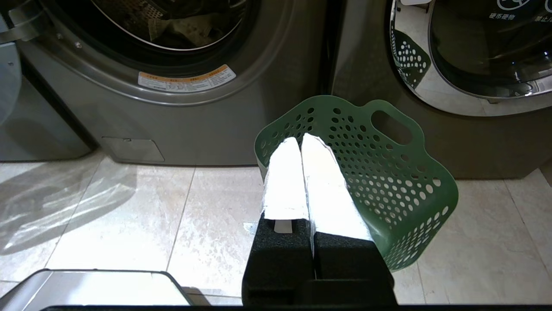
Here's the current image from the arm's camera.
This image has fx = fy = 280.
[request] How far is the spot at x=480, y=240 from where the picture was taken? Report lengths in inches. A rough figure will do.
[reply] Approximately 30 inches
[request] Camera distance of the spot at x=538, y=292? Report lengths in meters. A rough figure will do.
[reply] Approximately 0.69 meters
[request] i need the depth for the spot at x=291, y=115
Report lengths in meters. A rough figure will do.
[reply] Approximately 0.65 meters
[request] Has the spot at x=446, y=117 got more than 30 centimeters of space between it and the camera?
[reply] Yep
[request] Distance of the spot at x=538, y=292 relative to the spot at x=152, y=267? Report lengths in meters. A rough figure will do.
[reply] Approximately 0.97 meters
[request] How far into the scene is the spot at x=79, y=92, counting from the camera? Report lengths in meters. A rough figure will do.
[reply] Approximately 0.68 meters
